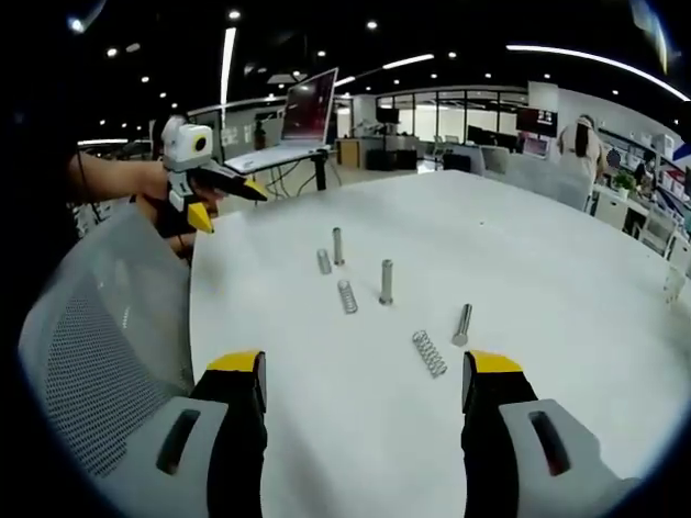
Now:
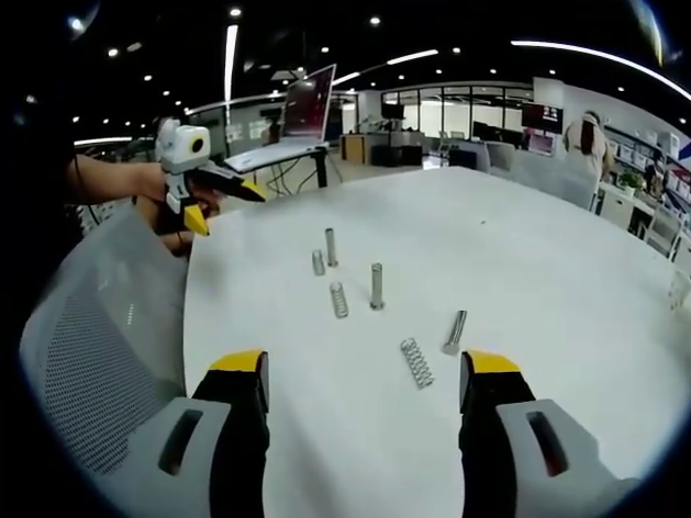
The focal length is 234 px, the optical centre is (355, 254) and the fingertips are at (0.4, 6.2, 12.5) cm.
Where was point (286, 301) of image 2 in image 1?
[293, 299]
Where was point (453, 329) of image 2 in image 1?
[461, 321]
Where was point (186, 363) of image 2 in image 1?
[193, 364]
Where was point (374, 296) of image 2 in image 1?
[383, 292]
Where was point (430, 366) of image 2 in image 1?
[442, 355]
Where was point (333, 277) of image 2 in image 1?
[340, 275]
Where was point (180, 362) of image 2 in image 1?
[188, 363]
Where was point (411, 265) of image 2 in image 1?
[415, 263]
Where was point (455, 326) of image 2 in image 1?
[462, 318]
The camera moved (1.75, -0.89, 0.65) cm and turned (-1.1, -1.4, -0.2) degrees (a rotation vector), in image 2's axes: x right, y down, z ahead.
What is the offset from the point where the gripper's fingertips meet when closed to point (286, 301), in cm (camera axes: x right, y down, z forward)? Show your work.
Same point in image 1: (293, 299)
Lens distortion: too large to triangulate
Depth by eye: about 28.7 cm
Right of the camera: about -9.0 cm
Down from the camera: about 6.0 cm
From the fingertips = (right, down, depth) - fingertips = (-9.0, 6.0, 28.7) - (0.4, 6.2, 12.5) = (-9.4, -0.2, 16.2) cm
Between the fingers? no
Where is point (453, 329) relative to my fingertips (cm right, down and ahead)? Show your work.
Same point in image 1: (461, 321)
Lens distortion: too large to triangulate
Depth by eye: about 22.6 cm
Right of the camera: about 10.5 cm
Down from the camera: about 8.0 cm
From the fingertips = (right, down, depth) - fingertips = (10.5, 8.0, 22.6) - (0.4, 6.2, 12.5) = (10.1, 1.8, 10.1) cm
Between the fingers? no
